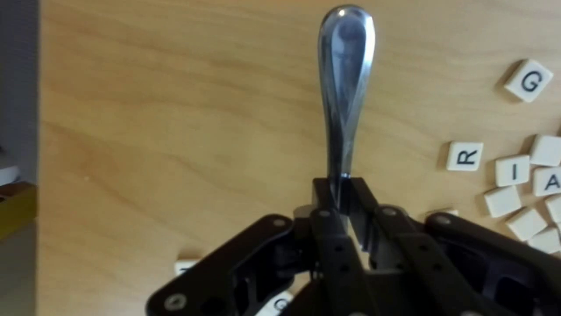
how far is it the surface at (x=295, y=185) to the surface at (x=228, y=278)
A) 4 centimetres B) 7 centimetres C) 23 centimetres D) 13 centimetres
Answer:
D
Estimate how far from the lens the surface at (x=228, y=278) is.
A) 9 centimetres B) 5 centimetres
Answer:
A
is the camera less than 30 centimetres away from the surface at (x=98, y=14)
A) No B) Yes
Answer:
B
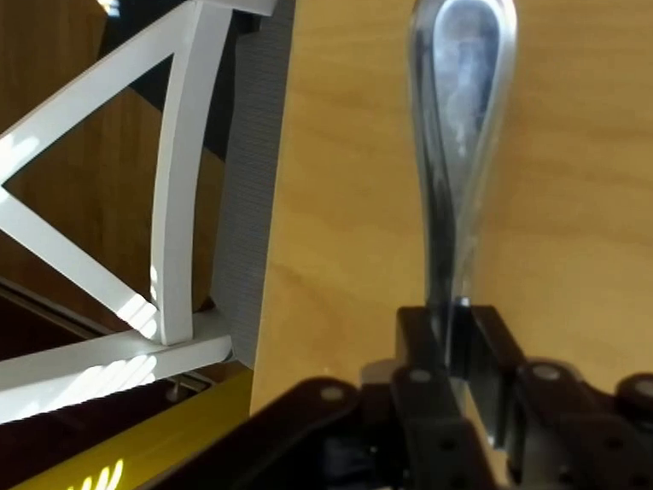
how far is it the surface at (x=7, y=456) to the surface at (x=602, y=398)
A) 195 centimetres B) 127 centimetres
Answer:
B
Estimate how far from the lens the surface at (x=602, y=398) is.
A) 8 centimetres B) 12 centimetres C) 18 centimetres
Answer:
B
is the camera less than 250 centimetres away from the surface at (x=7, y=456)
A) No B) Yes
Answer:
B
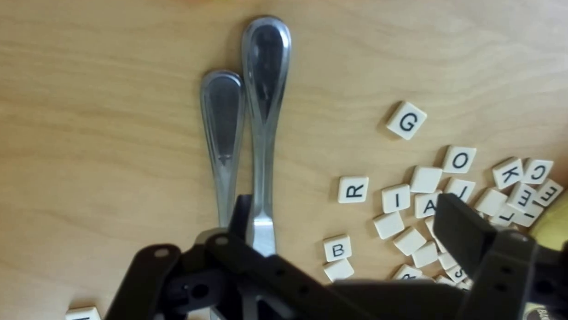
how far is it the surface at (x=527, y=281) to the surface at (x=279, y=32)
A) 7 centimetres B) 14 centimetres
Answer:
B
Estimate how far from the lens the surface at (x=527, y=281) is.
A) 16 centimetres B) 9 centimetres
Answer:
B
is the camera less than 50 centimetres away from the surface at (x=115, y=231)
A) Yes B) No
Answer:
A
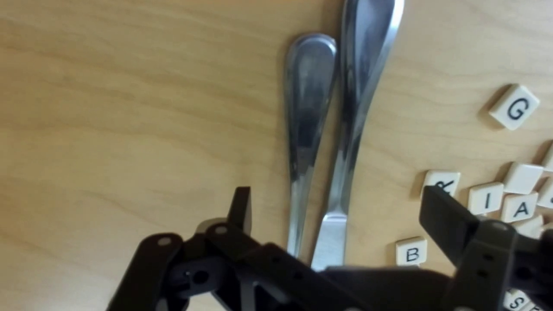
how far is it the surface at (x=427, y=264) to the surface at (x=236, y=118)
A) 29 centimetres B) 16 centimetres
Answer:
B
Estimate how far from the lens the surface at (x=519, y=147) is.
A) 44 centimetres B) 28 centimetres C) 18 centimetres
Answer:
C
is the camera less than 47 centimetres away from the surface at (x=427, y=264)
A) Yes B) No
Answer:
A
